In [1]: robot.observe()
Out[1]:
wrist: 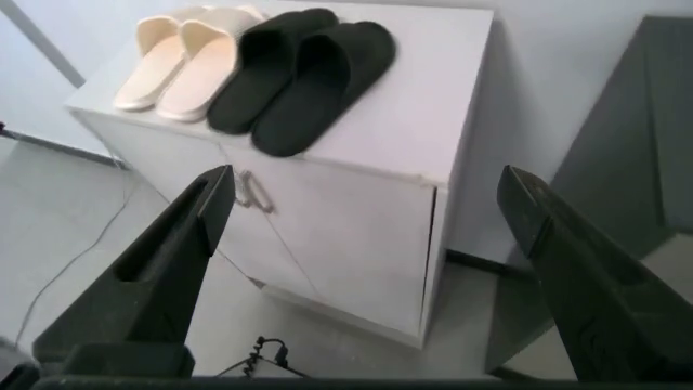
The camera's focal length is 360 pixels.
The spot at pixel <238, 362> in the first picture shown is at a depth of 0.86m.
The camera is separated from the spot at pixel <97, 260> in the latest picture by 1.06m.
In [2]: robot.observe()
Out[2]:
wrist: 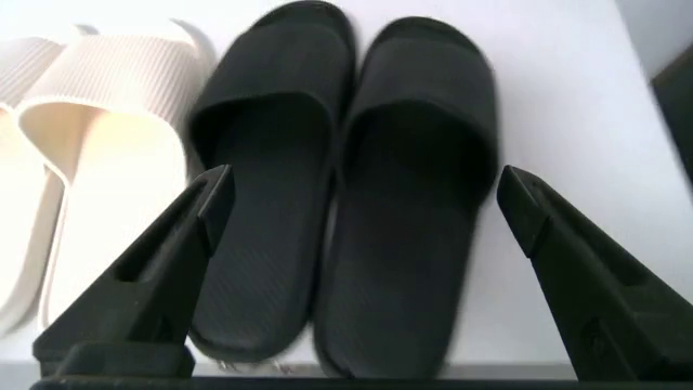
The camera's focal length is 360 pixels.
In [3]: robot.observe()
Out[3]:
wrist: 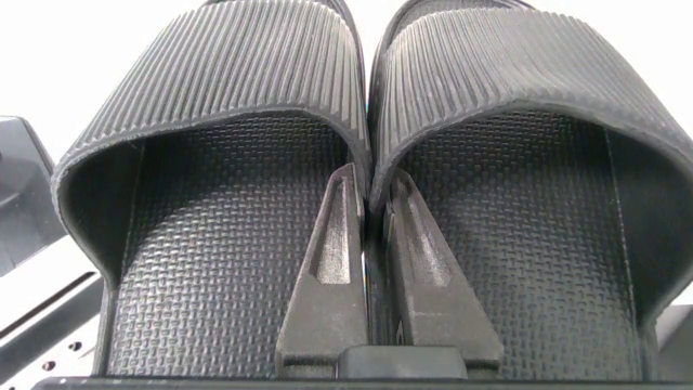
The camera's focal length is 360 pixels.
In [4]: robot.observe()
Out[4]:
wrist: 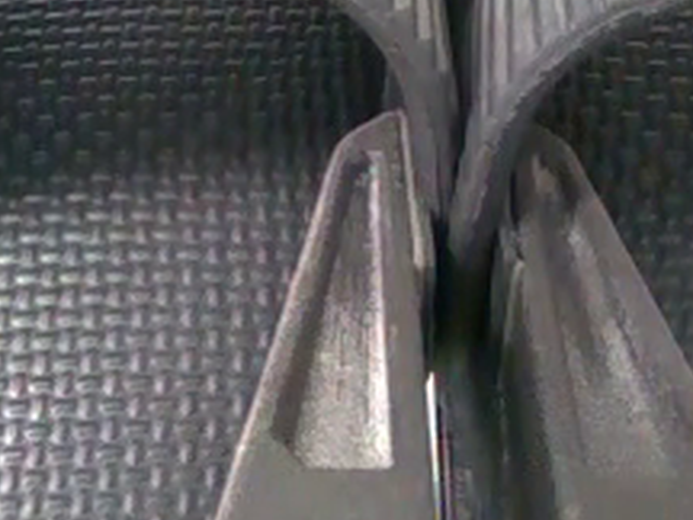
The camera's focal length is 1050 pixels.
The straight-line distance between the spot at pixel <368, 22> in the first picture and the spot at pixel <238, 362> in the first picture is 0.81m.
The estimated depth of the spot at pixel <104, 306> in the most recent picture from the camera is 0.15m.
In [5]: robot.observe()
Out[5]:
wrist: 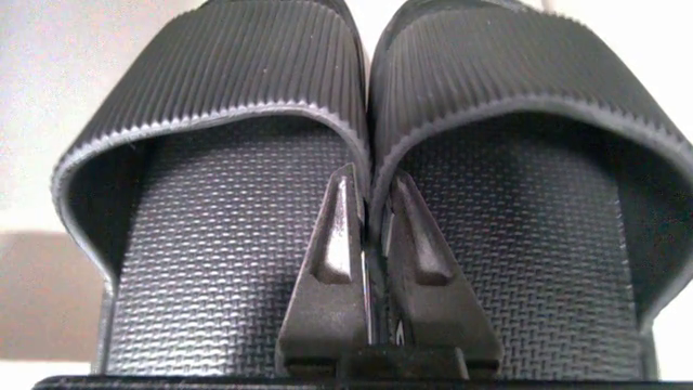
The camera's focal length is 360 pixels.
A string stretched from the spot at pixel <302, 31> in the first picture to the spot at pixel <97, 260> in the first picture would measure 1.03m.
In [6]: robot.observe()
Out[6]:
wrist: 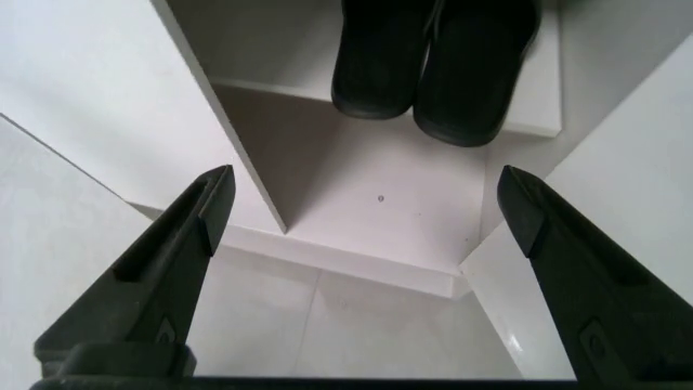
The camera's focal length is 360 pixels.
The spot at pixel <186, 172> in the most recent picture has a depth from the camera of 0.33m.
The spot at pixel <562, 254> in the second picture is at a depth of 0.09m.
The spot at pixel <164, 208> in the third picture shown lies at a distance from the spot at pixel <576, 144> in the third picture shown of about 0.15m.
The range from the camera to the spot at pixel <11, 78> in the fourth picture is 0.16m.
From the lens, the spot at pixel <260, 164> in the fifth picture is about 0.13m away.
